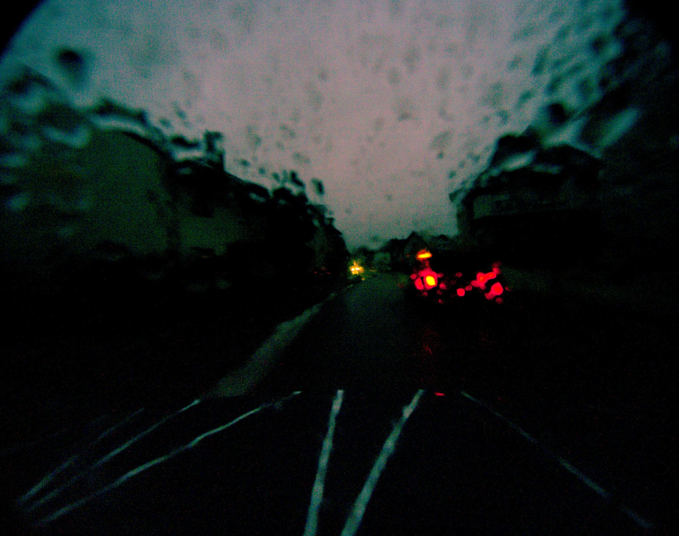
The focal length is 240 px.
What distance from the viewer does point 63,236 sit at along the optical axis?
994 cm

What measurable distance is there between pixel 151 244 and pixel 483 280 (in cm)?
1165

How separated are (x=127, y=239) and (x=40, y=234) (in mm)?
4398

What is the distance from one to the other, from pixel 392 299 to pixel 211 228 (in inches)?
380

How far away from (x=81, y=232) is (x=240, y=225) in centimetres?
640

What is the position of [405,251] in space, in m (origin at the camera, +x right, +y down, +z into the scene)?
(15.52, -4.60, 57.28)

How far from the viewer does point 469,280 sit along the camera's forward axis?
6.50m

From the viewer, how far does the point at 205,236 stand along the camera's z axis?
1120cm

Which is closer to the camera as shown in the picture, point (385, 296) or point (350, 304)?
point (350, 304)

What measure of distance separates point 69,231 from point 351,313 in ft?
39.6

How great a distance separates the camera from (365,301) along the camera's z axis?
12212 millimetres

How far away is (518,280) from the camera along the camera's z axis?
11047 millimetres

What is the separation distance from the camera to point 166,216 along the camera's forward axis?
917 cm

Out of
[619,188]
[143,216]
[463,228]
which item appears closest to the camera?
[143,216]

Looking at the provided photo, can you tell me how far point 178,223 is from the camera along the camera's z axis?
9712 mm

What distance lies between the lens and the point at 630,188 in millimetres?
9189

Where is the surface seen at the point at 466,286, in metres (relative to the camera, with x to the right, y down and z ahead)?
(3.42, 0.45, 6.50)

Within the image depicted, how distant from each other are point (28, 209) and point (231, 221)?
7865 mm

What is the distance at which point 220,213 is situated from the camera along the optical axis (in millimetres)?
12306

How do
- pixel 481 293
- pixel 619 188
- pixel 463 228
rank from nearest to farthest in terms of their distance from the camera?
pixel 481 293 → pixel 619 188 → pixel 463 228

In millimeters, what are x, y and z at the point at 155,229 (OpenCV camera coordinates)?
(-7164, -1570, 9209)

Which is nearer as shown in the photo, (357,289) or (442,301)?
(442,301)

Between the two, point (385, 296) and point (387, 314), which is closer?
point (387, 314)
